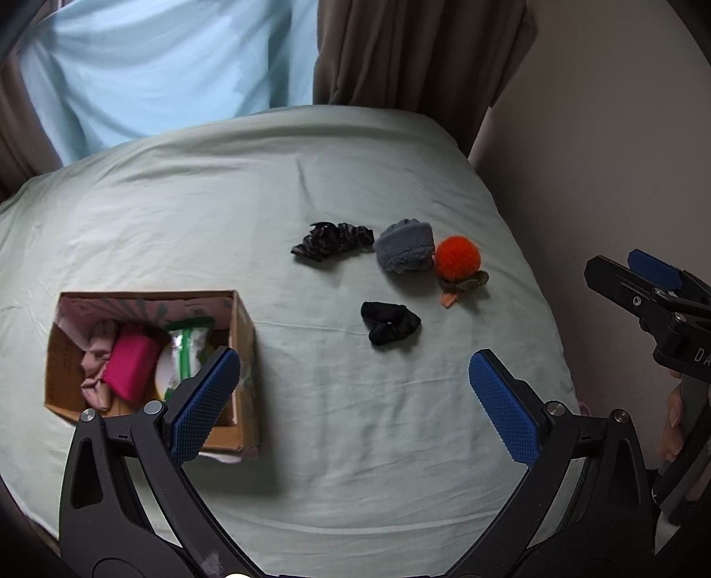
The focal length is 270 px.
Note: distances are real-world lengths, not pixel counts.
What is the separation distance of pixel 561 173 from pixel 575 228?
13.3 centimetres

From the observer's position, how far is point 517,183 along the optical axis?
0.62 metres

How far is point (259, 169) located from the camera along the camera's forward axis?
1.637 feet

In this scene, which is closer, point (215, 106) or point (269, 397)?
point (269, 397)

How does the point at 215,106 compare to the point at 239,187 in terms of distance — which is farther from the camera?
the point at 215,106

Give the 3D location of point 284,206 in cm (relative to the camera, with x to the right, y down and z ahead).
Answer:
(-12.3, -11.6, 45.4)

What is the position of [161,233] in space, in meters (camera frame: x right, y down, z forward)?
(-0.348, -0.071, 0.396)

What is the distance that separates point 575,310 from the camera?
467 millimetres

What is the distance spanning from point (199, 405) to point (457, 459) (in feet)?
1.07

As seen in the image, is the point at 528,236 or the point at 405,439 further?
the point at 528,236

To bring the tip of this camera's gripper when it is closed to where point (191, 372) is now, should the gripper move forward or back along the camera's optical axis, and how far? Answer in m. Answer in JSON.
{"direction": "forward", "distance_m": 0.115}

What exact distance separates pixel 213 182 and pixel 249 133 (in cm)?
14.1

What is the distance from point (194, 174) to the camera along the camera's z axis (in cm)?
47.6

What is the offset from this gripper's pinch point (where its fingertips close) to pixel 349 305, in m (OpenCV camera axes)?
(-0.008, 0.010, 0.245)

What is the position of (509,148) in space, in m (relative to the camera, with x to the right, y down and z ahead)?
(0.433, -0.351, 0.622)

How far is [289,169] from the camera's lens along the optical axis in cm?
50.5

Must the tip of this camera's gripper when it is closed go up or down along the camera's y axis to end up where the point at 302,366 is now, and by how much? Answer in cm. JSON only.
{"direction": "down", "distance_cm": 8.1}

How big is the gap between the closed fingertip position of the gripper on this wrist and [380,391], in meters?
0.22

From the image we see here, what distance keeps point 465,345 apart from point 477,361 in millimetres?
283

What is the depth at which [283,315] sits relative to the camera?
1.167 ft

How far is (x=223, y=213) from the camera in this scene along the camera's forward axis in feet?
1.42

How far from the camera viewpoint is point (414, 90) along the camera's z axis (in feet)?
2.16

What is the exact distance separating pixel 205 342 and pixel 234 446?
13.5 centimetres

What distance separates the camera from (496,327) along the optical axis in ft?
1.23

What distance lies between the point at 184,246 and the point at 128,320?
15.9 cm

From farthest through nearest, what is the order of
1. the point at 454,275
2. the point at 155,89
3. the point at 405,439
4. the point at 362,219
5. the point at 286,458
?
the point at 155,89 → the point at 362,219 → the point at 454,275 → the point at 405,439 → the point at 286,458

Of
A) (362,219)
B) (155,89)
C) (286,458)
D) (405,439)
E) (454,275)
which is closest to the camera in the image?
(286,458)
